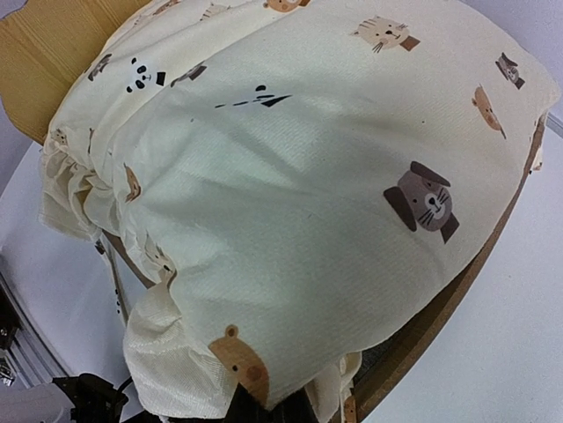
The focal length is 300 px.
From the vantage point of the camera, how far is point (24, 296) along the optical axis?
0.374m

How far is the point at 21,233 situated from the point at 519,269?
2.519 feet

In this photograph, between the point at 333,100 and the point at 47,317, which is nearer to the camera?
the point at 333,100

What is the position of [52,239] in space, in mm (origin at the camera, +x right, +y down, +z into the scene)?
(-358, 43, 393)

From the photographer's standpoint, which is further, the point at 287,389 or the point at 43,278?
the point at 43,278

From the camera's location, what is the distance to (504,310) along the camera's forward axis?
10.82 inches

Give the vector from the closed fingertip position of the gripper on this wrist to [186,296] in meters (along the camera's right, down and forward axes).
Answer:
(-0.029, -0.025, 0.000)

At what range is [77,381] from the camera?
0.249 meters

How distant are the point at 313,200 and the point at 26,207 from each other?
56.4 centimetres

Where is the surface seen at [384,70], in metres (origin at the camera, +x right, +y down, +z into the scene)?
(0.057, -0.073, 0.138)

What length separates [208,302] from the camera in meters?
0.089

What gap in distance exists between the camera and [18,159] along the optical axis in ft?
1.520

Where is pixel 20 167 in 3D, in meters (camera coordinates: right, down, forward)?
(-0.516, -0.089, 0.457)

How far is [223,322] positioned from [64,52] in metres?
0.385

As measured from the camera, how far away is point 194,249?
103 millimetres

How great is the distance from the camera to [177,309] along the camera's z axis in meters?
0.109

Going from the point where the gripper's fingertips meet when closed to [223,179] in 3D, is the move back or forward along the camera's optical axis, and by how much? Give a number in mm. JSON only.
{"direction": "forward", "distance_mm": 26}

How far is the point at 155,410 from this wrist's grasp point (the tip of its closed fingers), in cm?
5.5

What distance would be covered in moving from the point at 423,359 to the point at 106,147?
378 mm

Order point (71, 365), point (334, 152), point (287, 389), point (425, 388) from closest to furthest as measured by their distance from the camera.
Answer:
point (287, 389) → point (334, 152) → point (425, 388) → point (71, 365)

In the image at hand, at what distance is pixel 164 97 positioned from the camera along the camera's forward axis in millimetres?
158

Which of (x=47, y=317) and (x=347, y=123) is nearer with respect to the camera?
(x=347, y=123)

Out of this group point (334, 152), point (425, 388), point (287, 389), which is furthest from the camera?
point (425, 388)

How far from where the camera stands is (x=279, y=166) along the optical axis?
0.117 meters

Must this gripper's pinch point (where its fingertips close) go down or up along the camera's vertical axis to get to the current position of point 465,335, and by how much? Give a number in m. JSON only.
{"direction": "down", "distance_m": 0.087}

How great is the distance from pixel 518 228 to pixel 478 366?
0.579 feet

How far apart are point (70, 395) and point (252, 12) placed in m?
0.381
